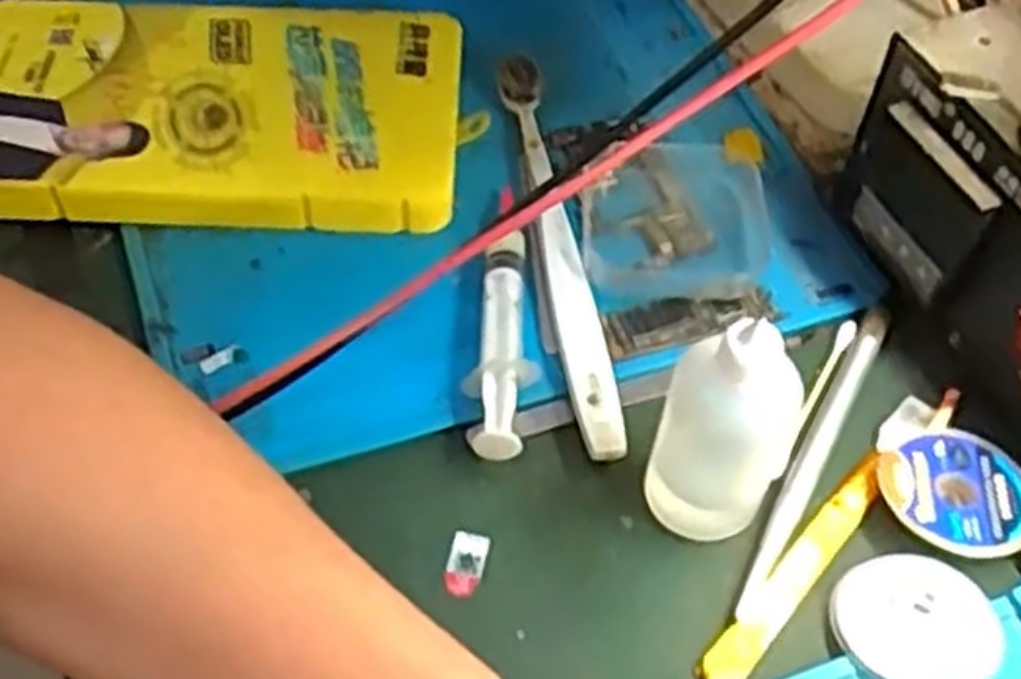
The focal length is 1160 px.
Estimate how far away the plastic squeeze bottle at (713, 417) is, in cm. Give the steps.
Edges: (759, 318), (696, 543)
Physical size parallel to the image plane ≈ 6.6 cm
Size in pixels = √((759 − 696)² + (543 − 318)²) = 234 px
Depth = focal length × physical size ÷ size in pixels = 1160 × 6.6 ÷ 234 = 32.7 cm
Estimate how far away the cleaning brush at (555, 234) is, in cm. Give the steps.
Edges: (506, 58), (607, 462)
Physical size parallel to the image plane ≈ 15.0 cm
Size in pixels = √((607 − 506)² + (462 − 58)²) = 416 px
Depth = focal length × physical size ÷ size in pixels = 1160 × 15.0 ÷ 416 = 41.8 cm
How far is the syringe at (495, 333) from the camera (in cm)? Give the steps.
Edges: (519, 231), (488, 462)
Physical size parallel to the image plane ≈ 7.7 cm
Size in pixels = √((519 − 488)² + (462 − 231)²) = 233 px
Depth = focal length × physical size ÷ size in pixels = 1160 × 7.7 ÷ 233 = 38.3 cm
